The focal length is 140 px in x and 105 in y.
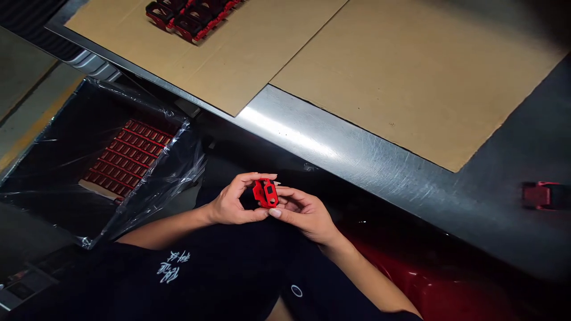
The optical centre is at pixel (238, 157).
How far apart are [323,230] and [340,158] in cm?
17.1

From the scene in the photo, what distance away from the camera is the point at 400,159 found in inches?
10.54

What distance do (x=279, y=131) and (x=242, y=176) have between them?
14.0cm

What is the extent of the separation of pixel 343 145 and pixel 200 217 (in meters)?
0.319

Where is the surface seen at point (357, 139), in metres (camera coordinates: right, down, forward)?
(0.226, -0.046, 0.268)

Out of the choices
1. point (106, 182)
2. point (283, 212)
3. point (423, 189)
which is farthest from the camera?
point (106, 182)

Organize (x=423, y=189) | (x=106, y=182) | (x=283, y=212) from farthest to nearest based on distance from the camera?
(x=106, y=182) → (x=423, y=189) → (x=283, y=212)

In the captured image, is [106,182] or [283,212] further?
[106,182]

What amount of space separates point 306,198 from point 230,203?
121 mm

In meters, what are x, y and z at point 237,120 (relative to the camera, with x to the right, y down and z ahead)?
(-0.001, -0.097, 0.277)

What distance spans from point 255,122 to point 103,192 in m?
0.754

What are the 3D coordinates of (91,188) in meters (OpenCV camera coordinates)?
(-0.634, 0.175, 0.606)

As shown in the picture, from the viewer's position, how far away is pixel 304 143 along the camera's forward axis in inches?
10.69

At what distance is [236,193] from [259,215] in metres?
0.055

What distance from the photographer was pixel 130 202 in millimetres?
396

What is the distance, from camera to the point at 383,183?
269 millimetres

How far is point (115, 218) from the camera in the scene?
39.4 centimetres

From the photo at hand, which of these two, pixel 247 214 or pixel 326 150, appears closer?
pixel 247 214

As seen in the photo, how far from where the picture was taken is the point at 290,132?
0.896 ft

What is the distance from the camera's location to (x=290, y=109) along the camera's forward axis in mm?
273

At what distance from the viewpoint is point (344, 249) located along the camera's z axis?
207mm

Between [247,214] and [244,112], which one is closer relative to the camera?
[247,214]

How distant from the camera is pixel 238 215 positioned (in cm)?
21.8
